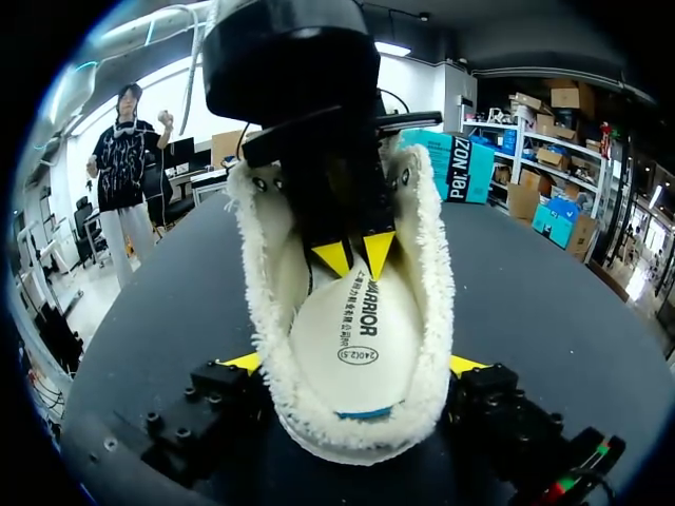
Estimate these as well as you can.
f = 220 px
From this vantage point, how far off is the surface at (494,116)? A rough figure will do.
213 centimeters
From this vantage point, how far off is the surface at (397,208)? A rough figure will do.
13 centimeters
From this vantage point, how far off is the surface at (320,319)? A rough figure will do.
11 centimeters
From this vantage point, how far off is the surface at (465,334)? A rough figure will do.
13 centimeters
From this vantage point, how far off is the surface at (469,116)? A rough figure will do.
259 centimeters
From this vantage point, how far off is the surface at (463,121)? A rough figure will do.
266 centimeters
